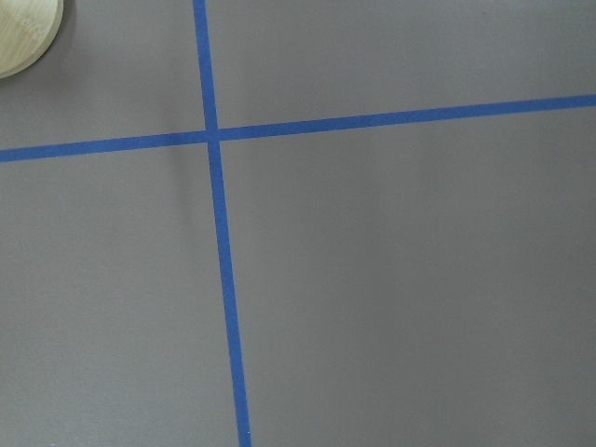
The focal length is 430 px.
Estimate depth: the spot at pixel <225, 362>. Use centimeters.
Around 34.9 cm.

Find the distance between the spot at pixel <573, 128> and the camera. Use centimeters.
About 35.8 cm.

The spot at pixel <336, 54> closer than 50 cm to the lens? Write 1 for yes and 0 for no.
1

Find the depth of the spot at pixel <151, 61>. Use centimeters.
34.8 cm, roughly.

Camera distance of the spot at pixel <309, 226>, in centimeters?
Roughly 35.2 cm.

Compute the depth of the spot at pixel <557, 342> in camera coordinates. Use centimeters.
It's roughly 35.7 cm from the lens.

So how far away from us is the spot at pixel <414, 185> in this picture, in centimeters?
Depth: 35.4 cm.

